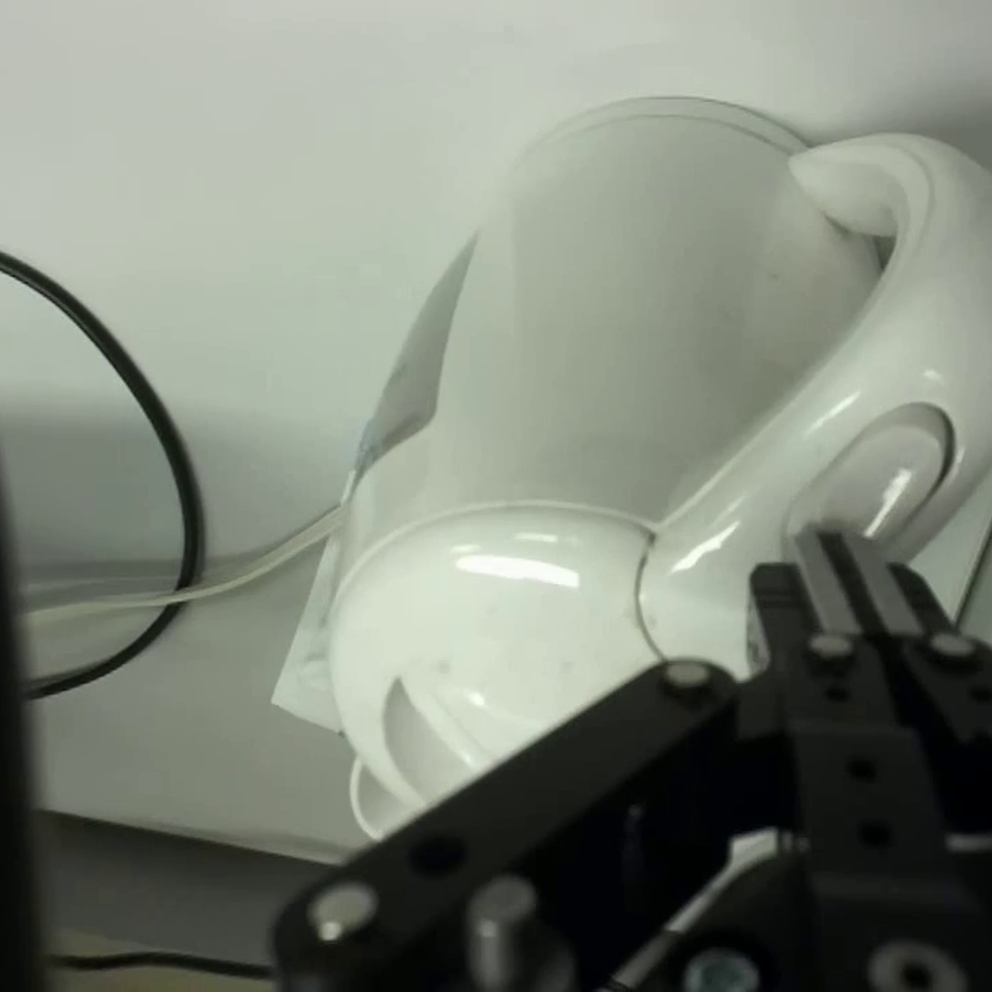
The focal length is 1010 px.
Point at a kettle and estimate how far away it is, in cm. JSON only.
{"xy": [685, 387], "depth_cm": 20.8}
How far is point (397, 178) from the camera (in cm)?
38.1
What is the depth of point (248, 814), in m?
0.606
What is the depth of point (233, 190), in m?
0.393
